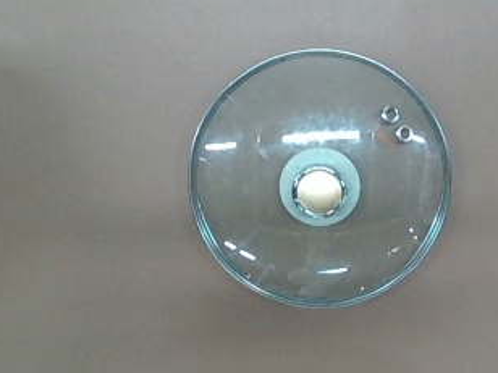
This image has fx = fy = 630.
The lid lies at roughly 51.8cm from the camera.
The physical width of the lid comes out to 23.6cm.
